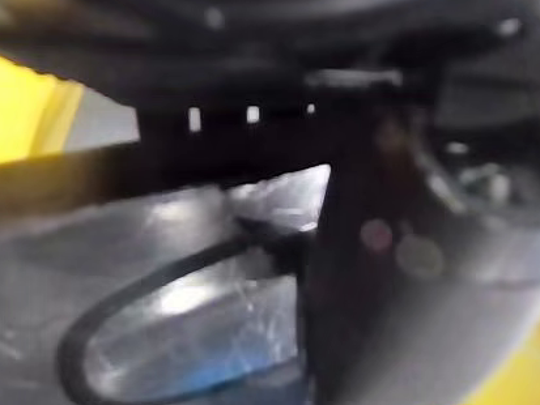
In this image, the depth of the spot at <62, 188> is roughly 64 mm.
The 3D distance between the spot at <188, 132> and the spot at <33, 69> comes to 28 mm.
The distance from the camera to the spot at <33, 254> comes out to 64 mm.
